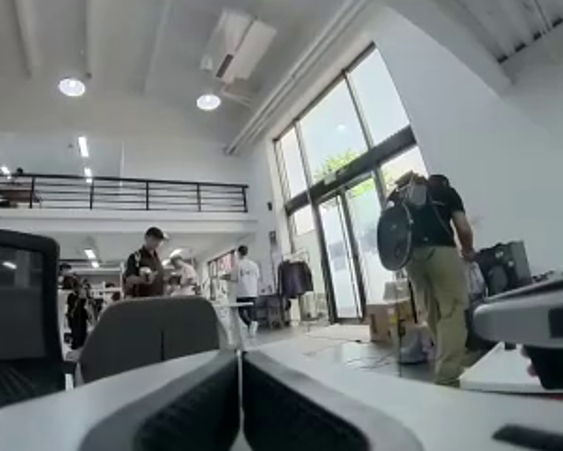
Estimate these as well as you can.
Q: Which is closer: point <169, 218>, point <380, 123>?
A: Point <380, 123>
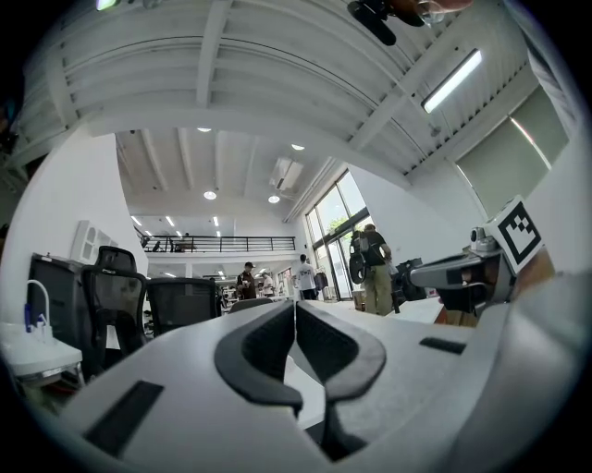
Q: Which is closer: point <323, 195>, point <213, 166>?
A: Point <213, 166>
